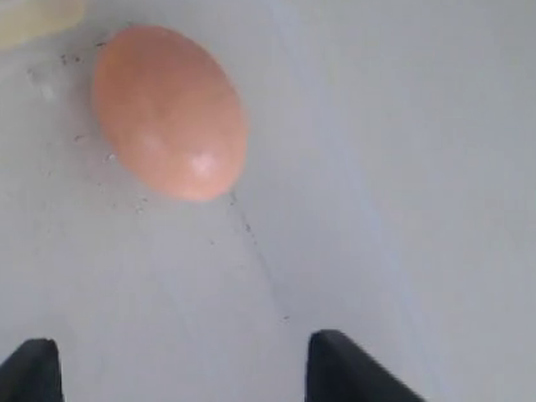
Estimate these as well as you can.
1. Vertical offset of the brown egg at <169, 112> w.r.t. gripper axis, tool frame. Report lengths in meters. Tell me briefly.
Around 0.037 metres up, I think.
2. By how much, and which way, is the brown egg at <169, 112> off to the side of the gripper (meters)? Tell me briefly.
It comes to 0.002 metres to the left.
